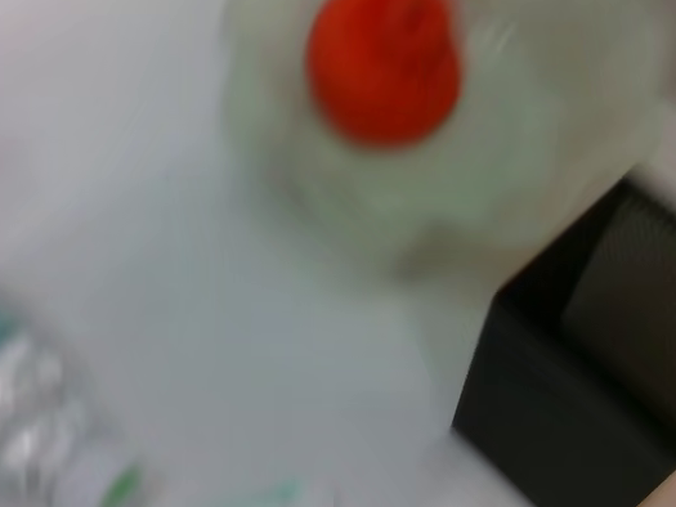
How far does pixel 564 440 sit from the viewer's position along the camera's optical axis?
10.26 inches

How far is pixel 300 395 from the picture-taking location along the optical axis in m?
0.348

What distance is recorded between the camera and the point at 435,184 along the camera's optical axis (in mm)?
400

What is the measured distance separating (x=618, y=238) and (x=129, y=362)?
216mm

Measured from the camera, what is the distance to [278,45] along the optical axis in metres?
0.398

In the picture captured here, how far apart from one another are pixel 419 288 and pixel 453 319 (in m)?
0.022

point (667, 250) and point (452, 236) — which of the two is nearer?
point (667, 250)

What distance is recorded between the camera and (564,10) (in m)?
0.416

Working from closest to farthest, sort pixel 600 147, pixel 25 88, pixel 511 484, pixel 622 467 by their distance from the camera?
pixel 622 467 → pixel 511 484 → pixel 600 147 → pixel 25 88

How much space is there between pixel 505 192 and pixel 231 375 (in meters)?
0.165

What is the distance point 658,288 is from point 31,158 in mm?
311

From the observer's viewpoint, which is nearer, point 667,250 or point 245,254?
point 667,250

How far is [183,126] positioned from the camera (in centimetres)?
42.2

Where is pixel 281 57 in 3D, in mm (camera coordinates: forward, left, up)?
(400, 29, 101)

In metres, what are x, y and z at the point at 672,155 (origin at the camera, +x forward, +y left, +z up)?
(0.418, -0.179, 0.053)

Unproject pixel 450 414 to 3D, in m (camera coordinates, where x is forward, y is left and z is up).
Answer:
(0.343, -0.049, -0.071)

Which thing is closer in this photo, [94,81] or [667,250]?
[667,250]

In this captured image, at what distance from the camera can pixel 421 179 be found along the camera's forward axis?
0.401m

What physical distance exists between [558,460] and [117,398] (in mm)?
189

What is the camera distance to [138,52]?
449mm

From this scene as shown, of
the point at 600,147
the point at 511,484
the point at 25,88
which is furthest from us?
the point at 25,88

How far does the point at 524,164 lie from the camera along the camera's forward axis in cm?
40.4

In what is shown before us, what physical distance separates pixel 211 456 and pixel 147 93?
208mm
